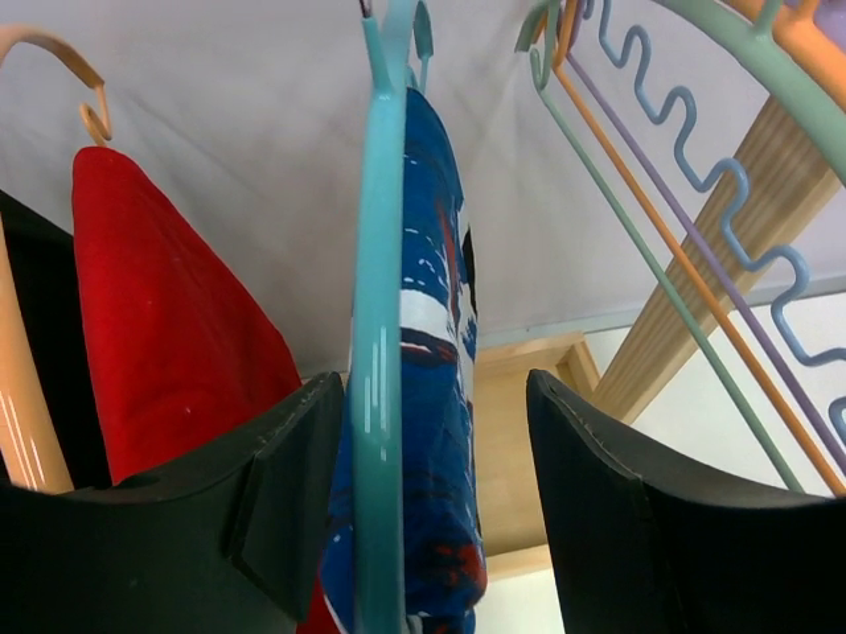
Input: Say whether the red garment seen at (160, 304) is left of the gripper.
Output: yes
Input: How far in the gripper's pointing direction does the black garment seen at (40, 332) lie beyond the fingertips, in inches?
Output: 3.0 inches
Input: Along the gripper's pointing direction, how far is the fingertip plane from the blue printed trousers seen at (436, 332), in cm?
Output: 4.5 centimetres
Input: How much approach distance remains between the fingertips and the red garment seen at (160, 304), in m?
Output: 0.067 metres
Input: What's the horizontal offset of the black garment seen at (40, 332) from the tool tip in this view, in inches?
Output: left: 7.8 inches
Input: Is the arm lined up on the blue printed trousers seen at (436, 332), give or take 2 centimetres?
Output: no
